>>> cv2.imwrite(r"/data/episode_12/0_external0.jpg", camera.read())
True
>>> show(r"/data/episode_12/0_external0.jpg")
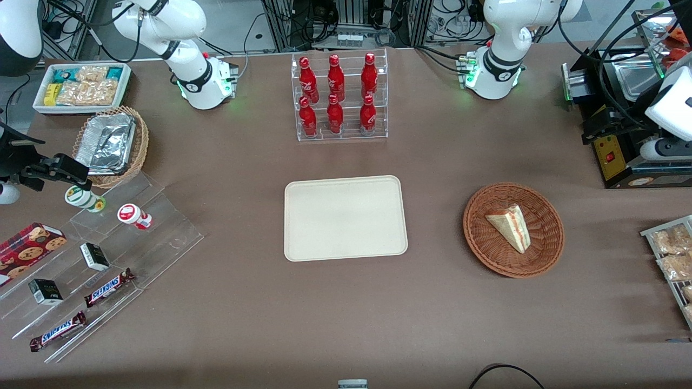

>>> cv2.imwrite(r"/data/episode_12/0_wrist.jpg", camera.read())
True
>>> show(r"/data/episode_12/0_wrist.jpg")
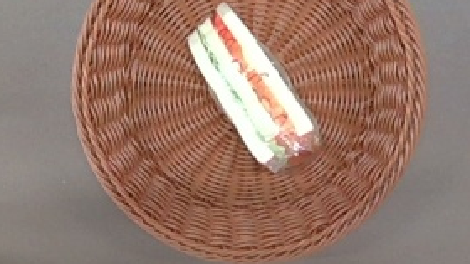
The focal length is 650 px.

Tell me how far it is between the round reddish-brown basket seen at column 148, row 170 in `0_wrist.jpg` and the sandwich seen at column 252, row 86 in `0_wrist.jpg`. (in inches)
My estimate is 6 inches.
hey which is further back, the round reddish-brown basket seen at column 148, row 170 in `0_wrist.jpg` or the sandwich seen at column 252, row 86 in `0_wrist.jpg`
It would be the round reddish-brown basket.
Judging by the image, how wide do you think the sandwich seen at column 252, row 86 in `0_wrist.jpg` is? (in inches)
2 inches wide.
